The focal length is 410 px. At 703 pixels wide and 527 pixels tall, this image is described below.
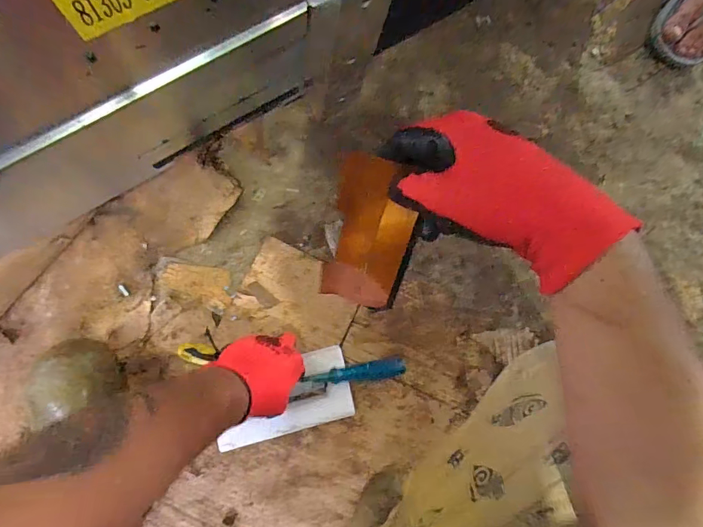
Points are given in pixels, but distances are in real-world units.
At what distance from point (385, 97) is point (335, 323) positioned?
13.29 inches

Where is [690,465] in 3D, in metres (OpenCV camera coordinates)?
(0.172, 0.102, 0.210)

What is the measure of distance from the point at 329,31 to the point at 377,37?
6.9cm

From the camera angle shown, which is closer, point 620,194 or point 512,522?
point 512,522

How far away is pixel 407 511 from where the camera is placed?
33.2cm

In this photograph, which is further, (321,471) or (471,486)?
(321,471)

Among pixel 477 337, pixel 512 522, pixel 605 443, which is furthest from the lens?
pixel 477 337

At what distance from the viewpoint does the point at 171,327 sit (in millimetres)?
563

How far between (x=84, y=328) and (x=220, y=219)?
231 mm

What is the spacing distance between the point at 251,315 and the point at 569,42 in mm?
623

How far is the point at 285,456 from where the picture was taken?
0.565 m

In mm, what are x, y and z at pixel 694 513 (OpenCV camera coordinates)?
(169, 123, 205)

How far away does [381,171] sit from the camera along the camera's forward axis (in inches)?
12.30

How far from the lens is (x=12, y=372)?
0.543m

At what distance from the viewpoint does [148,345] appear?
22.20 inches

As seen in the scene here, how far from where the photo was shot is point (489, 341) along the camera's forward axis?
0.604 m

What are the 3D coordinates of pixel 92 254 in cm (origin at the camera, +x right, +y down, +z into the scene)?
(-35.4, -1.2, 56.7)

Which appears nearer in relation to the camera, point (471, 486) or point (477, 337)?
point (471, 486)

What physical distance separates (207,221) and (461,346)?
400 mm

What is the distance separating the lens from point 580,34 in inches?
24.75

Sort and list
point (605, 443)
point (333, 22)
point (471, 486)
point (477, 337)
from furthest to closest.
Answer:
1. point (477, 337)
2. point (333, 22)
3. point (471, 486)
4. point (605, 443)

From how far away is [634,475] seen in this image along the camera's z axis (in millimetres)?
226

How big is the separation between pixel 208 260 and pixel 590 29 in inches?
26.31
